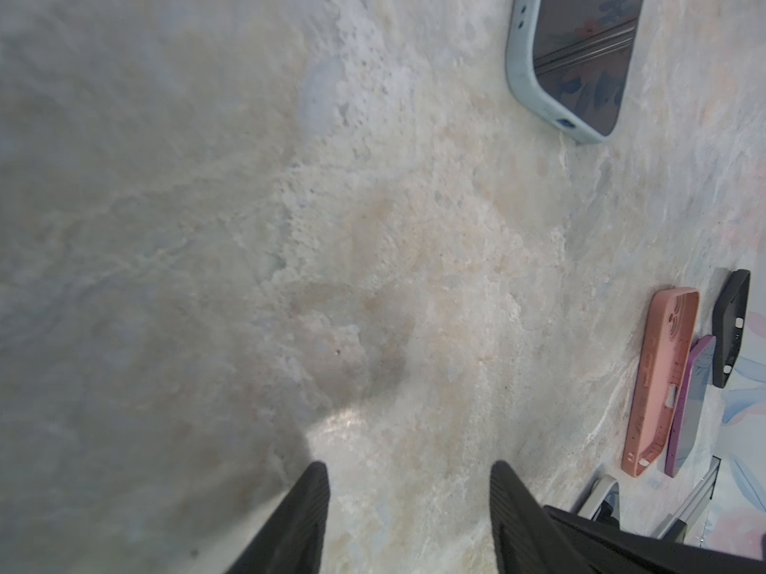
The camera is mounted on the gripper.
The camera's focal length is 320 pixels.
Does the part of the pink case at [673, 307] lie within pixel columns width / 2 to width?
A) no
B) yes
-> B) yes
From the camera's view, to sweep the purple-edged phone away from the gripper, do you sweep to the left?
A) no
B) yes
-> A) no
